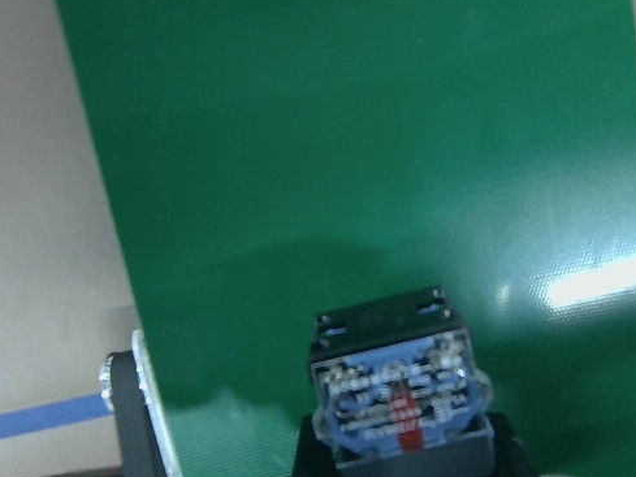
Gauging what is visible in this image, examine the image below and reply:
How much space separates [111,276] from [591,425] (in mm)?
180

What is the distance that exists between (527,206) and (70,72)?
0.570 ft

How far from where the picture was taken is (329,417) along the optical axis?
12.2 centimetres

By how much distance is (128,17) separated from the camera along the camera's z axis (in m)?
0.157

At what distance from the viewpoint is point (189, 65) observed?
158mm

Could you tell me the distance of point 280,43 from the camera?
15.7 centimetres

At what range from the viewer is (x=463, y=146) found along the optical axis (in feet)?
0.524

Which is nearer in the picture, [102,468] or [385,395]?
[385,395]

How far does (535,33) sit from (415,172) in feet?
0.157

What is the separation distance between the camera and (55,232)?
0.789 ft

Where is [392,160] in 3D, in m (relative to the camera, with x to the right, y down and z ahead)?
(0.020, -0.021, 0.161)

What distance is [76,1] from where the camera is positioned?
15.7 centimetres

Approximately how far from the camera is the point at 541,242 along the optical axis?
16.3cm

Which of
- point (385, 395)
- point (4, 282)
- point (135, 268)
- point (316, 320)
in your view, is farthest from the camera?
point (4, 282)

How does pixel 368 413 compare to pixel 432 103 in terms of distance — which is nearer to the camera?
pixel 368 413

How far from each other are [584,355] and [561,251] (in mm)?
31

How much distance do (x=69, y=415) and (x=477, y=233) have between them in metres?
0.183

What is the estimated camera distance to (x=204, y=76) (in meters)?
0.159

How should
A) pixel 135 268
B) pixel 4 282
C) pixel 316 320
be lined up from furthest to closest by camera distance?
1. pixel 4 282
2. pixel 135 268
3. pixel 316 320

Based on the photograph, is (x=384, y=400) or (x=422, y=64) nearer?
(x=384, y=400)

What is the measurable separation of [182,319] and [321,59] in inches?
3.12

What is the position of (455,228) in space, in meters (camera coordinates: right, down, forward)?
(0.038, -0.003, 0.163)

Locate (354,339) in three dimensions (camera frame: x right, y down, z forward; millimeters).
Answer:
(8, 22, 130)
